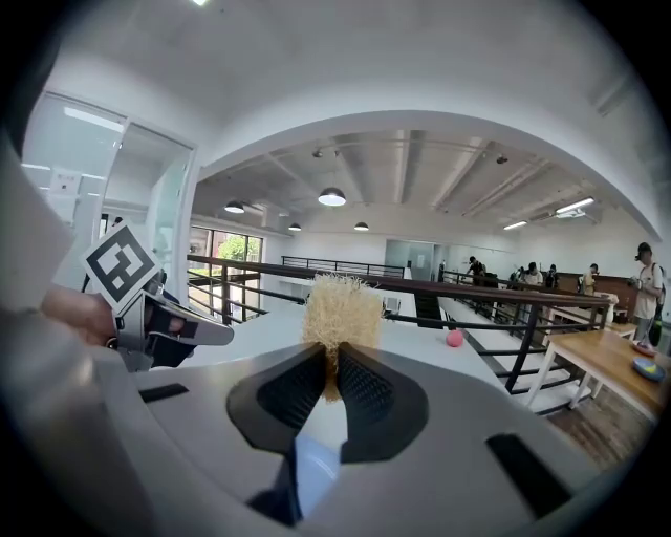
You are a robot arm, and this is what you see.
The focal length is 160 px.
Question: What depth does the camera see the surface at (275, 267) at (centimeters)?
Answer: 120.7 centimeters.

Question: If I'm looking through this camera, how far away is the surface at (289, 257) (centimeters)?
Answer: 732.0 centimeters.

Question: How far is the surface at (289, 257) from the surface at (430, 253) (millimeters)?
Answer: 6191 millimeters.

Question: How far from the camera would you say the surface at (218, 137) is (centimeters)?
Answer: 140.5 centimeters.

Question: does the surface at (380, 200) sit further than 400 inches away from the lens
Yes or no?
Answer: No.

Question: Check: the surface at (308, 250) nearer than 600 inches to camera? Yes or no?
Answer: Yes.

